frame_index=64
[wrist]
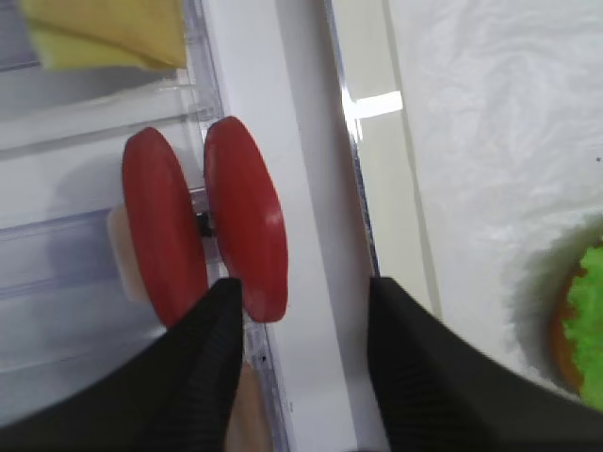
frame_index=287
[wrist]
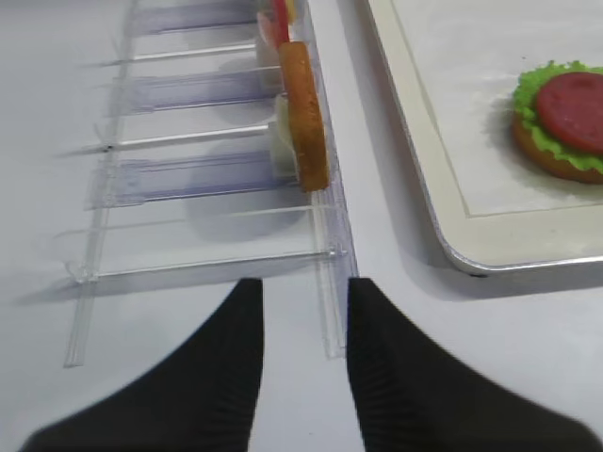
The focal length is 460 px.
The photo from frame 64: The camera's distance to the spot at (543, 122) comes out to 238 millimetres.
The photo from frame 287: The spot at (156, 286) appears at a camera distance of 307 millimetres.
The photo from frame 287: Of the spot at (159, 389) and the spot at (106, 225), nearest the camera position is the spot at (159, 389).
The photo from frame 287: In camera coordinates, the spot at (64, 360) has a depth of 283 millimetres.
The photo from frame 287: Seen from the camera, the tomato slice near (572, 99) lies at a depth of 344 millimetres.
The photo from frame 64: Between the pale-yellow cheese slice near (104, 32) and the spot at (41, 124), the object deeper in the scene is the spot at (41, 124).
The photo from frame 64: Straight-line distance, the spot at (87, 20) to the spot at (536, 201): 218 millimetres.
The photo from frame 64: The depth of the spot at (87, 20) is 157 millimetres.
